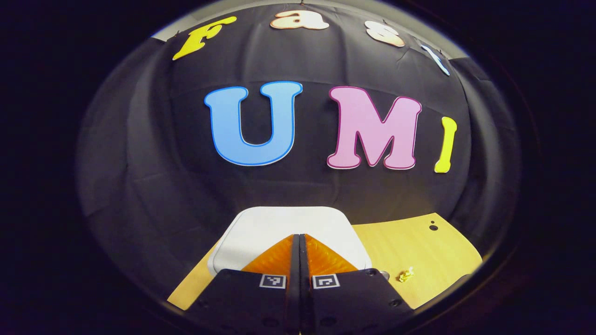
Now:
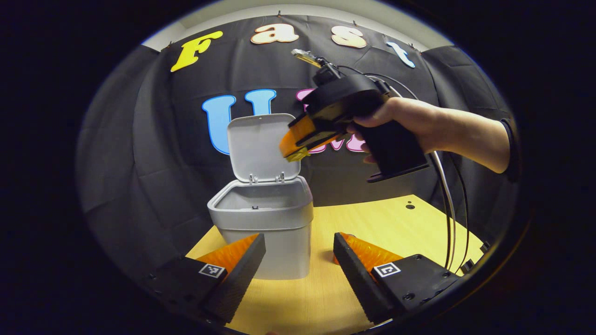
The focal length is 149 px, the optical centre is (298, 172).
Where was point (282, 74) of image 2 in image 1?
[311, 65]
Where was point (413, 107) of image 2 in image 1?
moved
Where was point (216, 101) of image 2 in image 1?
[222, 94]
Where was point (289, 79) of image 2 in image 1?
[319, 71]
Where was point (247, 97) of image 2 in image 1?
[263, 89]
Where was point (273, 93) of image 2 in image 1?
[298, 87]
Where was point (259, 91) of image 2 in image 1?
[280, 84]
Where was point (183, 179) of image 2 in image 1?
[182, 185]
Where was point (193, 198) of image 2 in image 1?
[193, 206]
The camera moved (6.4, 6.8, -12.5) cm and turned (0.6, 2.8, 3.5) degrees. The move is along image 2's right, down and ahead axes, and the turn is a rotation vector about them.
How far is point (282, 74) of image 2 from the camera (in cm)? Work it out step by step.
In image 1: (311, 65)
Lens distortion: too large to triangulate
Estimated depth ≈ 48.7 cm
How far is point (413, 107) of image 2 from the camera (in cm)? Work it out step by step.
In image 1: it moved, so can't triangulate
Estimated depth ≈ 9.9 cm
